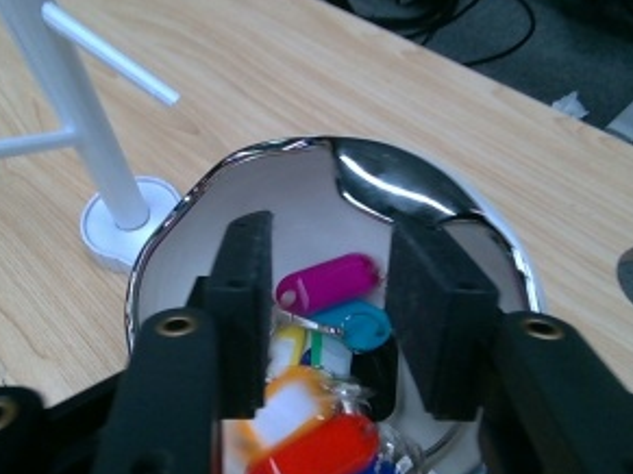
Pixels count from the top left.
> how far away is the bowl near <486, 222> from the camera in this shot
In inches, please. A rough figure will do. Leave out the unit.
5
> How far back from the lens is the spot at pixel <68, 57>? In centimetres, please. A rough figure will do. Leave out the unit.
18
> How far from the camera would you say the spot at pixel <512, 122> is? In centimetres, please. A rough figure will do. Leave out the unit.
32
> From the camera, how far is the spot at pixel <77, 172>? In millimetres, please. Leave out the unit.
301
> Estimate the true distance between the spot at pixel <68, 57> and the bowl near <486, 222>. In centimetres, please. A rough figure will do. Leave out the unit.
16
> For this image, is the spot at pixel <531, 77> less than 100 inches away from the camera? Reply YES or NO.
YES
